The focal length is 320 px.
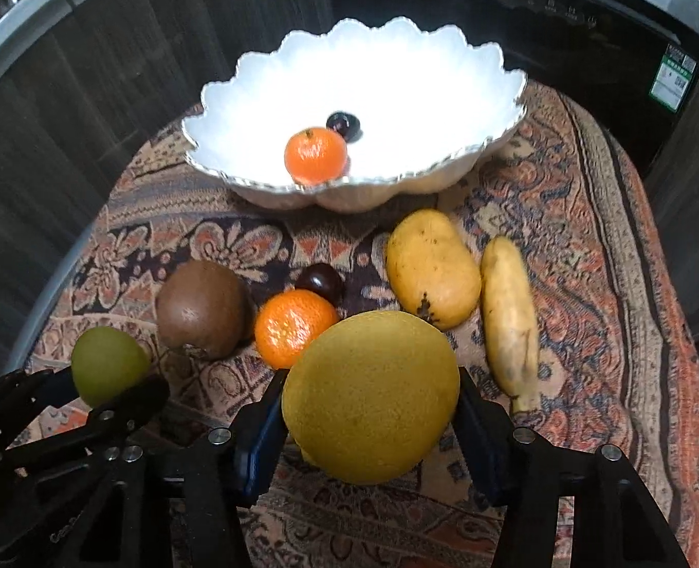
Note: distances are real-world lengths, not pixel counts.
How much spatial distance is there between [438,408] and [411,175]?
119 millimetres

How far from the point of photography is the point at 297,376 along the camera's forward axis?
8.9 centimetres

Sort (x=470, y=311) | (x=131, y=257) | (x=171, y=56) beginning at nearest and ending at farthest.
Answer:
(x=470, y=311) → (x=131, y=257) → (x=171, y=56)

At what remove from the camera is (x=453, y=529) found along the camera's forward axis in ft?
0.384

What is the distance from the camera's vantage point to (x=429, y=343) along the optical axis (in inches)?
3.52

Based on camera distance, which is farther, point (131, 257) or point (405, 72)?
point (405, 72)

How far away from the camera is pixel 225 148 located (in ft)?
0.783

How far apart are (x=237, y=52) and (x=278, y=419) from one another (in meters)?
0.565

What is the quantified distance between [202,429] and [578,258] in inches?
10.56

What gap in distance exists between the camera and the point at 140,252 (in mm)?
246

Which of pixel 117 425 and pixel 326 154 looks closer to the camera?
pixel 117 425

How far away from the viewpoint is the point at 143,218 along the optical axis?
0.268 meters

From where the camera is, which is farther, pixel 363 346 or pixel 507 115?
pixel 507 115

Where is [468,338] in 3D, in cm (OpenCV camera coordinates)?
(6.7, 3.0, 16.7)

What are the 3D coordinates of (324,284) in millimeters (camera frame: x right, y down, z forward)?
(-14, 0, 179)

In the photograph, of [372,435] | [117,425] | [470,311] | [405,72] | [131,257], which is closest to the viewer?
[372,435]

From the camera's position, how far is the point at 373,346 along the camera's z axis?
85 mm

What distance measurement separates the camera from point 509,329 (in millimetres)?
143

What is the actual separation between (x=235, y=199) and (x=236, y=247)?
54mm

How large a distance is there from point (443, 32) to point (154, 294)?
0.365m

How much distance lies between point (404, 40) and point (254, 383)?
0.351 meters

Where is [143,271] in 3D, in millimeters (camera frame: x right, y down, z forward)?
(-180, -12, 234)

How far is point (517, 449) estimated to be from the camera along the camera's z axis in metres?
0.063
